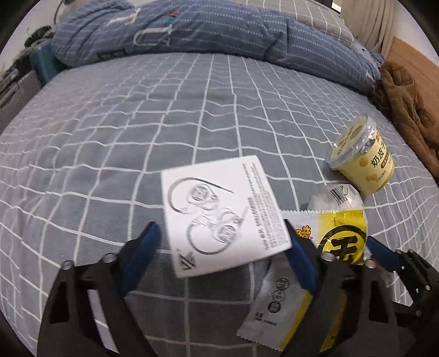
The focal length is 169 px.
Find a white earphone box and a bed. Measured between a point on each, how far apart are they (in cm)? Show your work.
White earphone box: pixel (223, 217), depth ≈ 9.5 cm
Bed: pixel (110, 137), depth ≈ 17.6 cm
Difference in the image plane ≈ 15.7 cm
Depth difference = 17.6 - 9.5 = 8.1 cm
Total distance = √(difference in the image plane² + depth difference²) = √(15.7² + 8.1²) = 17.7 cm
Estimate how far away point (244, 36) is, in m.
0.395
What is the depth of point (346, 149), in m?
0.144
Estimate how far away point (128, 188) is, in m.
0.140
